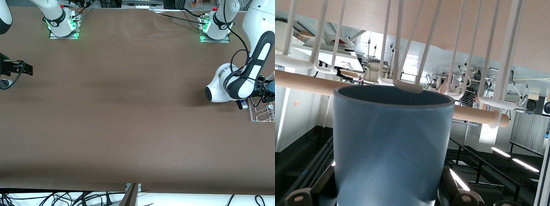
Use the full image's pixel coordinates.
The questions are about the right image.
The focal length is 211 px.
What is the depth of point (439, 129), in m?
0.108
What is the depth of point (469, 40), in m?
0.508
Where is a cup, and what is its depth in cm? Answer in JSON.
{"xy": [390, 151], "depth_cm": 10.1}
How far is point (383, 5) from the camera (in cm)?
41.0
